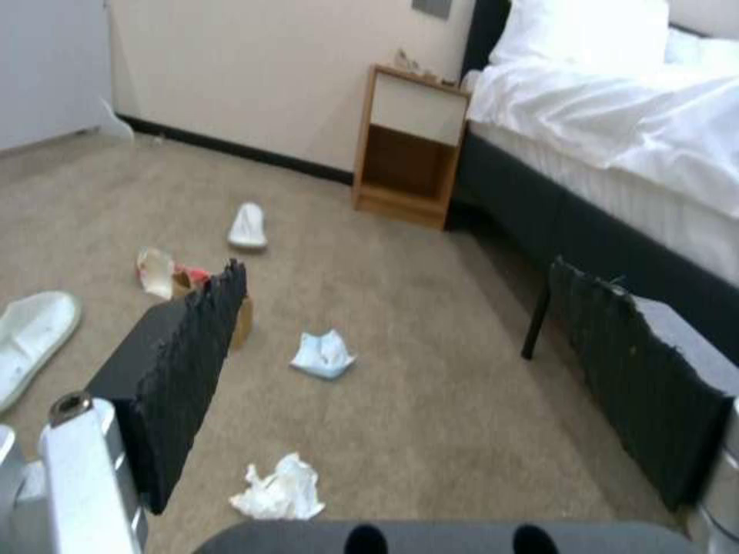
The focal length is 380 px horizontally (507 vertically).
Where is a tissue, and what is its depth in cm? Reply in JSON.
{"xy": [281, 488], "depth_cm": 51.7}
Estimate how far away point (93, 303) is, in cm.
74.3
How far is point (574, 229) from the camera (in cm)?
83.0
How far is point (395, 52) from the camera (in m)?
1.71
